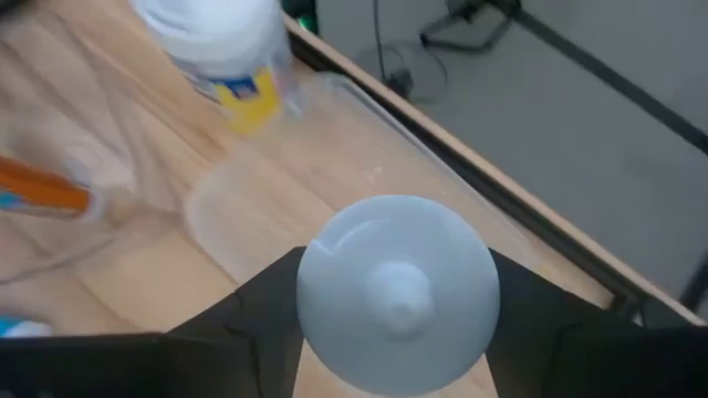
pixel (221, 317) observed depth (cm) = 6.3
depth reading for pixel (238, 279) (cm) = 42.9
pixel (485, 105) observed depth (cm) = 139.7
